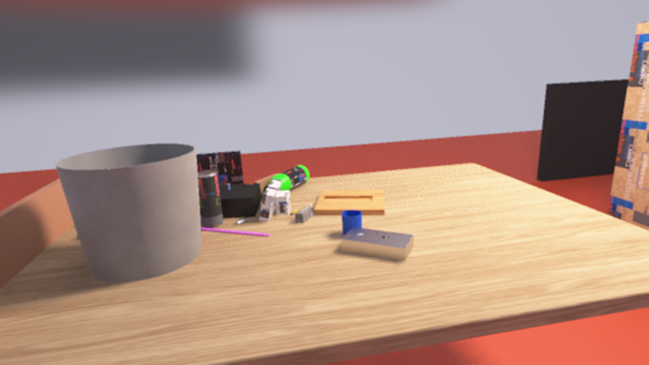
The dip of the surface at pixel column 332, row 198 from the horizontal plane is 0 degrees.
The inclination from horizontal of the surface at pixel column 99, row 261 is 85 degrees.
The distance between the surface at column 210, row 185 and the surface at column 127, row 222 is 26.7cm.
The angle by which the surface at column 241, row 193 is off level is 1 degree.
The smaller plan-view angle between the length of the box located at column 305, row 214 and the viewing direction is 25 degrees.
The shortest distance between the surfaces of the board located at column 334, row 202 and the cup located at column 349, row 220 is 9.1cm.
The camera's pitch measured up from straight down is 74 degrees.
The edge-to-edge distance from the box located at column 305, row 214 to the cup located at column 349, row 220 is 11.2cm.
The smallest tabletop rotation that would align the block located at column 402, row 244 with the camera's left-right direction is 24 degrees.
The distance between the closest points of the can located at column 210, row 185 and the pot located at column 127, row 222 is 4.6cm.
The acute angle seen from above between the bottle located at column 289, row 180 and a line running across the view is 63 degrees.
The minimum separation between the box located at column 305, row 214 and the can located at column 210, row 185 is 18.3cm.
